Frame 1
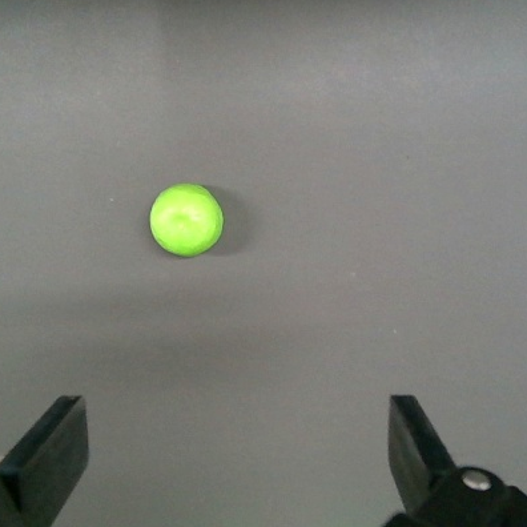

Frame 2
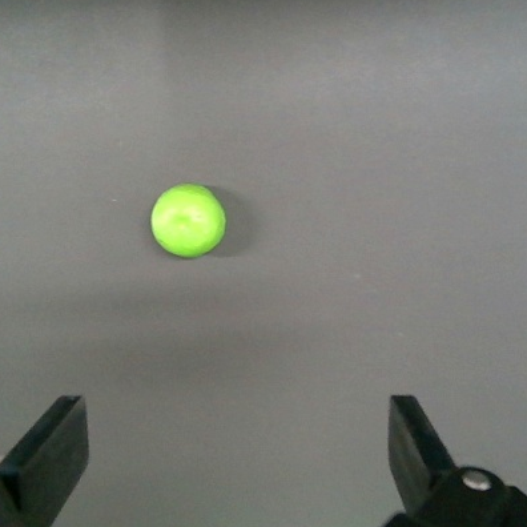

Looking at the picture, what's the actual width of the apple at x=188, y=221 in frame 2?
approx. 7.9cm
